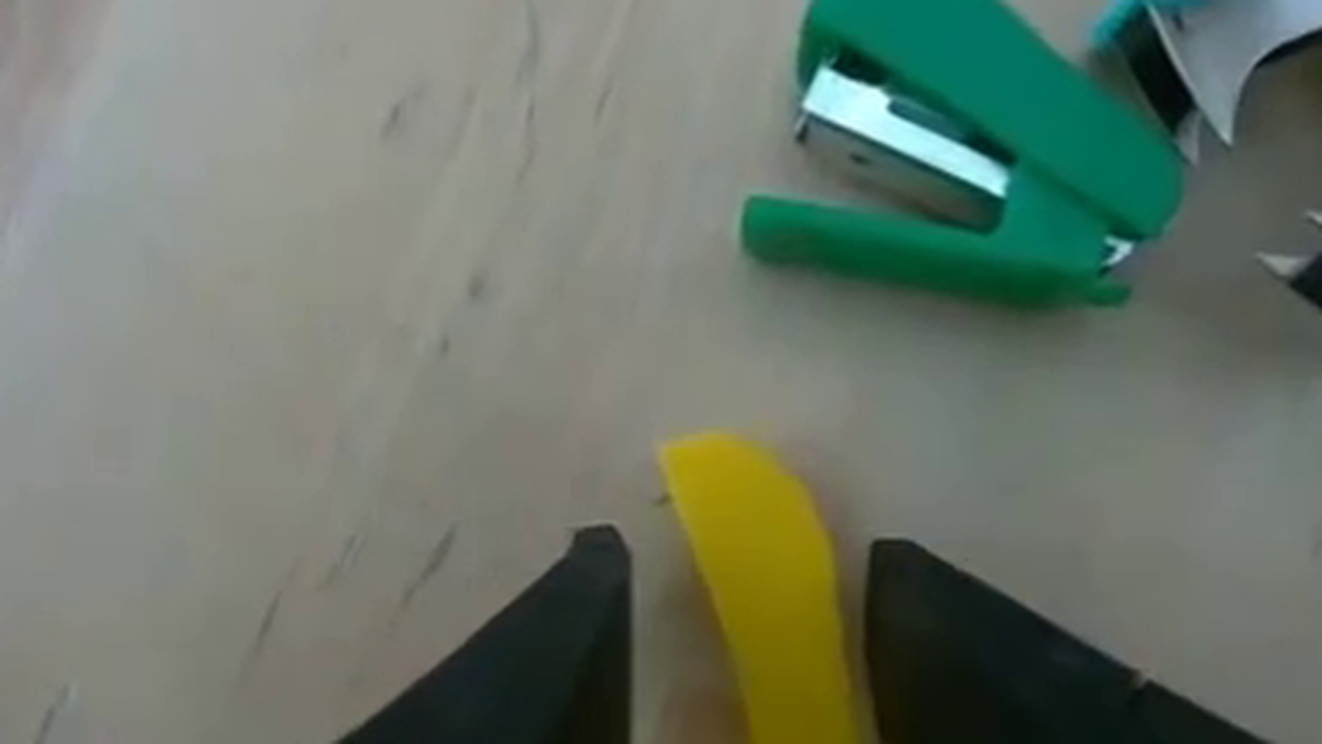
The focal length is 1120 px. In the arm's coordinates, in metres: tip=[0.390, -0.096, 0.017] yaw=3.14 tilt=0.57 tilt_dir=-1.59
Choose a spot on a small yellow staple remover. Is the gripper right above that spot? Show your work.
Small yellow staple remover: at (752, 663)
Where the gripper would land: (753, 584)
Gap right in the picture ~ -0.001 m
Gap up in the picture ~ -0.008 m
Picture right, in the arm's axes = (cos(yaw), sin(yaw)) = (cos(3.14), sin(3.14)) = (-1.000, 0.002)
Picture up, in the arm's axes = (-sin(yaw), cos(yaw)) = (-0.002, -1.000)
Move = gap right * picture right + gap up * picture up = -0.001 * (-1.000, 0.002) + (-0.008) * (-0.002, -1.000) = (0.001, 0.008) m
Goal = tip + move = (0.390, -0.096) + (0.001, 0.008) = (0.391, -0.088) m
Distance to move = sqrt(0.001**2 + 0.008**2) = 0.008 m
Lined up (within 0.02 m)? 0.008 < 0.02, so yes
